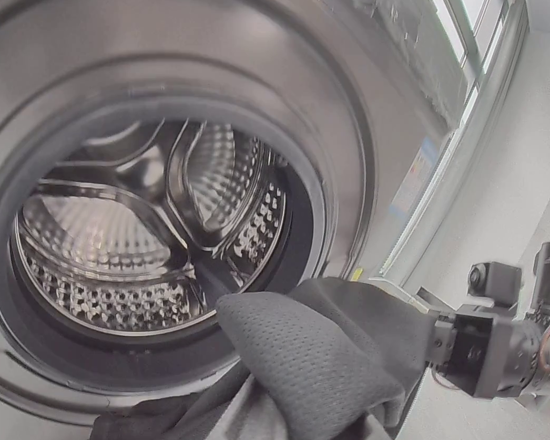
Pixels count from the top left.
1. Checking: how far is the surface at (x=60, y=233) from my camera right now?
about 0.407 metres
2. Tell which is farther away: the surface at (x=297, y=54) or the surface at (x=423, y=256).
the surface at (x=423, y=256)
3. Depth of the surface at (x=378, y=220) from the viewer?
about 0.348 metres
4. Which is farther away in this picture, the surface at (x=506, y=182) or the surface at (x=339, y=245)?
the surface at (x=506, y=182)
5. How far is the surface at (x=73, y=249) from where the picture was taken?
about 0.427 metres
